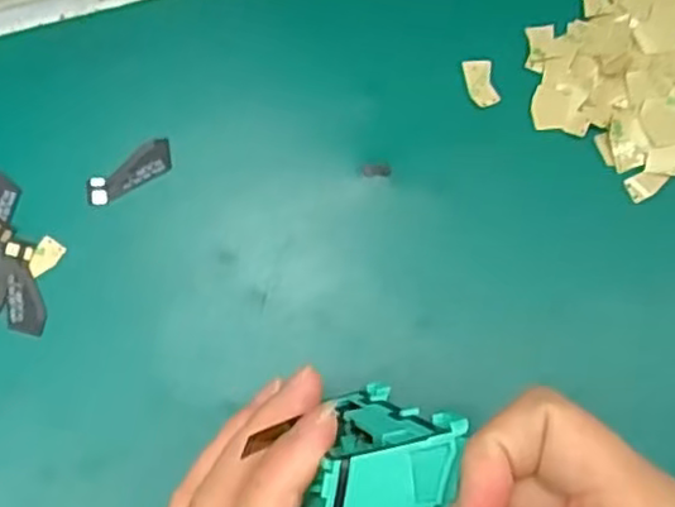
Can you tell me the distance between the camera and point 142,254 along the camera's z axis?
315mm

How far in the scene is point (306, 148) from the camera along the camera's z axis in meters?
0.326

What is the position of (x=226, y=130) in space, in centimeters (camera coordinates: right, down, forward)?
(-4.4, -4.9, 32.7)

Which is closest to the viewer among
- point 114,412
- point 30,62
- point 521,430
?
point 521,430

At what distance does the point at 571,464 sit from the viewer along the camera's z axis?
0.219m

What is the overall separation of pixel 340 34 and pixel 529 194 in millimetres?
100

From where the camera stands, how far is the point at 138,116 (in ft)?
1.077

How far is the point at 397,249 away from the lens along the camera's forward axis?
318mm

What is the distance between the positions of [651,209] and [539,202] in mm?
43

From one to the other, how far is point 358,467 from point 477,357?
10.1cm

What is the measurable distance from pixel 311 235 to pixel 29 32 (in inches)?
5.68

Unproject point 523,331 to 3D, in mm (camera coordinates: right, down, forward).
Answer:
(71, 30, 313)

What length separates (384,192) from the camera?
1.060 feet

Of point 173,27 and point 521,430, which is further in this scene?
point 173,27

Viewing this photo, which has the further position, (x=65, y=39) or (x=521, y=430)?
(x=65, y=39)

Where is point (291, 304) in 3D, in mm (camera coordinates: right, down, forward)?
(-18, 19, 312)

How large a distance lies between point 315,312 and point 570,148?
12.0 cm

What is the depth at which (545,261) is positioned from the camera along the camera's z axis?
0.320 m

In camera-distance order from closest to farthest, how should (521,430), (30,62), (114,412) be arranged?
(521,430), (114,412), (30,62)

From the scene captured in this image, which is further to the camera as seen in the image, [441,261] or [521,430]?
[441,261]

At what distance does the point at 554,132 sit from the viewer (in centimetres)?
32.9

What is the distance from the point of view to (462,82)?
0.333 m

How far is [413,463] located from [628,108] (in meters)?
0.178
